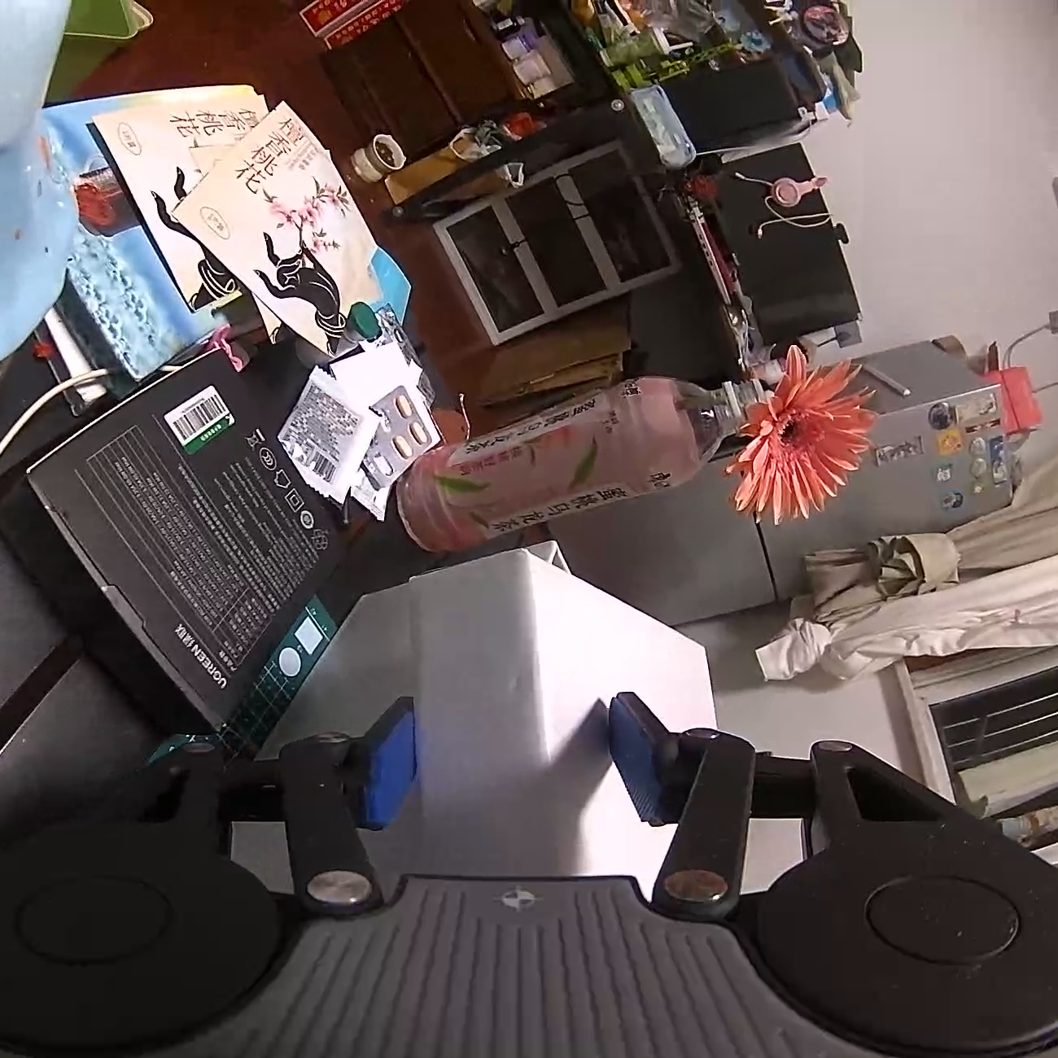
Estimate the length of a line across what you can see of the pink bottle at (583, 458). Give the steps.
True span ~ 6.0 cm
Endpoints: (567, 405), (598, 507)
Span in the image = sqrt((598 - 567)**2 + (507 - 405)**2) = 107 px
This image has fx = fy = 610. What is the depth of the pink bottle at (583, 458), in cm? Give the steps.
Distance from the camera = focal length * true span / span in the image = 610 * 6.0 / 107 = 34.2 cm
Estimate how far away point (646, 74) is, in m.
1.156
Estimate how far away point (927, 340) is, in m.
1.610
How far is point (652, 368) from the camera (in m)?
1.958
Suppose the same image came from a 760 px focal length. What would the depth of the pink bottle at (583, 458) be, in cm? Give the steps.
Distance from the camera = focal length * true span / span in the image = 760 * 6.0 / 107 = 42.6 cm
